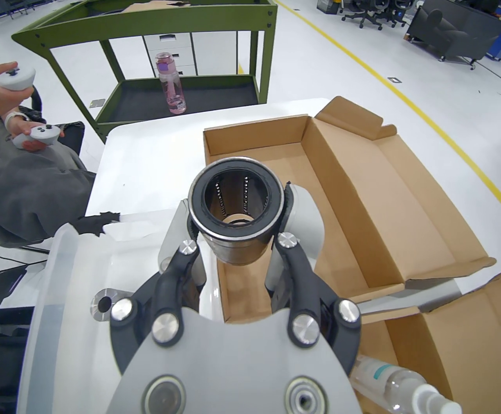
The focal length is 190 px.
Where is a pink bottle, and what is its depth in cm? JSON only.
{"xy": [166, 65], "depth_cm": 64.4}
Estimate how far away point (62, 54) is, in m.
2.306
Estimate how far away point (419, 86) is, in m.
1.759
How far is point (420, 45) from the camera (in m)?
2.447
